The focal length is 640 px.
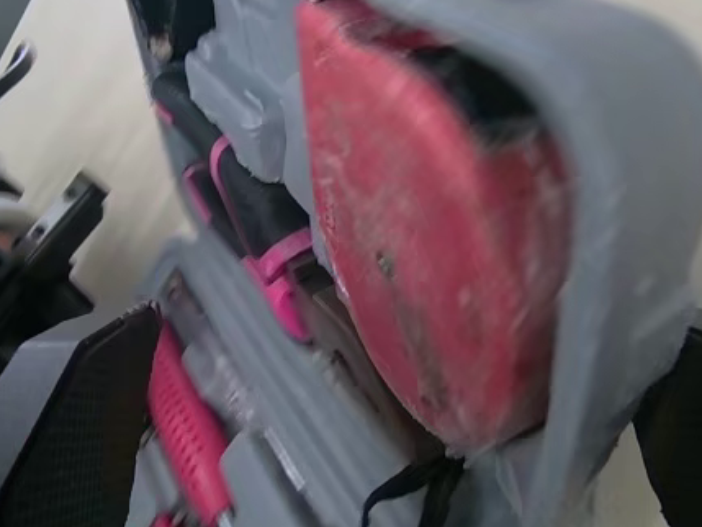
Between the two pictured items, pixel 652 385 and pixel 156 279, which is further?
pixel 156 279

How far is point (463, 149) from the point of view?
6.4cm

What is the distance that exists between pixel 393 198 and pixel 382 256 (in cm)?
1.1

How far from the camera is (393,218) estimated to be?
7.9 centimetres

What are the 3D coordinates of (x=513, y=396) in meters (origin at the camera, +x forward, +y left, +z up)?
(0.074, -0.018, -0.015)

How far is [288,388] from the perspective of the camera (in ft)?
0.578

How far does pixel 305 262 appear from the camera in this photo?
0.154 m

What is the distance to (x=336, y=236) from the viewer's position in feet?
0.330

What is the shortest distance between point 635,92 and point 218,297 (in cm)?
16.9

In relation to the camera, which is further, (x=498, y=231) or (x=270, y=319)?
(x=270, y=319)

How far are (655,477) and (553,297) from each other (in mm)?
32

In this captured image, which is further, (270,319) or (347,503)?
(270,319)

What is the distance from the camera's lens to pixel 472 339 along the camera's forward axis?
7.2 centimetres

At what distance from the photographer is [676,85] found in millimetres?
67

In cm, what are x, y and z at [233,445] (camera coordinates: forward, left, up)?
(19.4, 3.6, -5.5)

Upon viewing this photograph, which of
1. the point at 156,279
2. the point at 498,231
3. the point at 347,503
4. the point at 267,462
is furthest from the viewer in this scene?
the point at 156,279

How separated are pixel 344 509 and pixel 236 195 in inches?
3.14

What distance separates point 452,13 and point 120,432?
0.208 ft

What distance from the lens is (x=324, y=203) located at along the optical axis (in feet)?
0.326

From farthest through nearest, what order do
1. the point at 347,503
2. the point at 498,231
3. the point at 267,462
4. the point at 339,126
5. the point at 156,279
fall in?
the point at 156,279 → the point at 267,462 → the point at 347,503 → the point at 339,126 → the point at 498,231

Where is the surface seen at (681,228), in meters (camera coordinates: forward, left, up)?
(0.069, -0.034, 0.004)

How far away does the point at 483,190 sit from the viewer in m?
0.063

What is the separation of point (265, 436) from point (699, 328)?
0.440 ft
